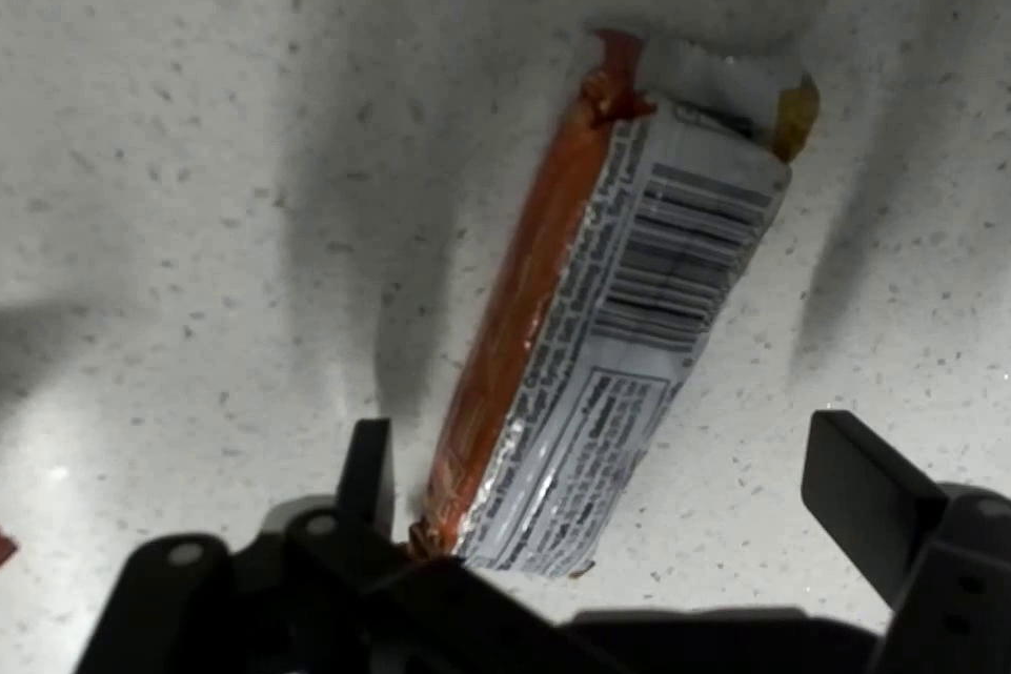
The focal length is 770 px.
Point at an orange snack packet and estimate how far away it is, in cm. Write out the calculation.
Pixel: (586, 335)
Endpoints: (502, 570), (714, 54)
Apparent size = sqrt((714 - 502)^2 + (570 - 54)^2) = 558 px
Actual size: about 10.9 cm
Distance = focal length * actual size / apparent size = 770 * 10.9 / 558 = 15.0 cm
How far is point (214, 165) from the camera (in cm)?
13.7
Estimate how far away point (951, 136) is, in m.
0.165
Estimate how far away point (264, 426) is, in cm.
16.5
